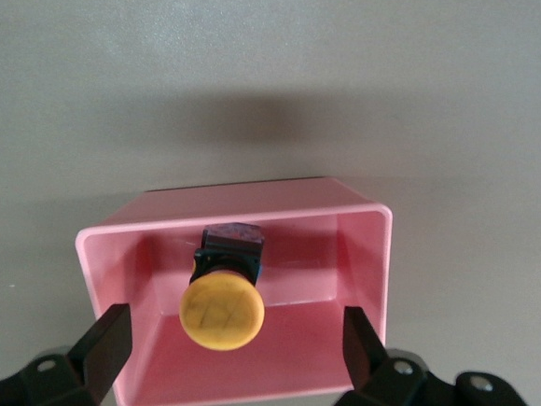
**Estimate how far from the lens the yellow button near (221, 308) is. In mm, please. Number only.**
163

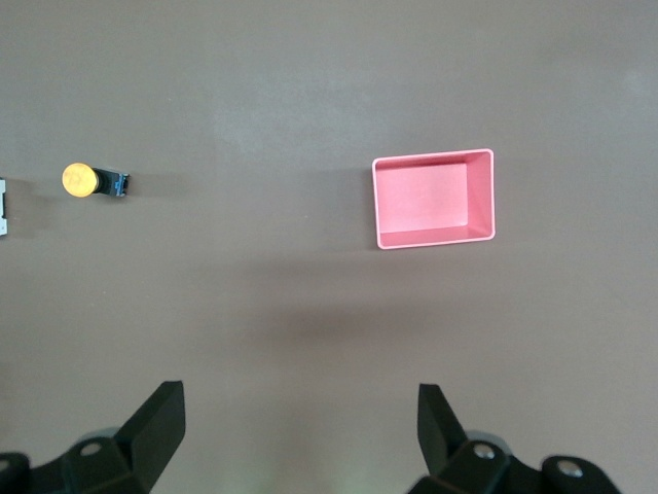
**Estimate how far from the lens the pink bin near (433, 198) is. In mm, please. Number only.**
546

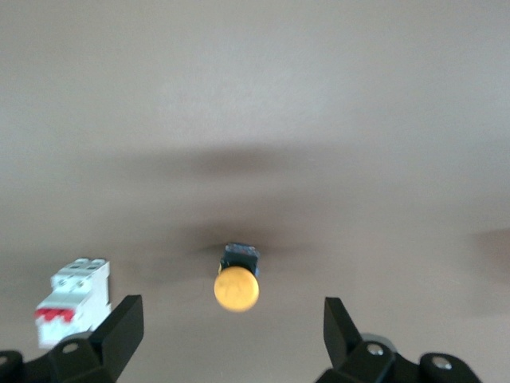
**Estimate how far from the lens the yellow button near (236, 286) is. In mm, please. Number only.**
265

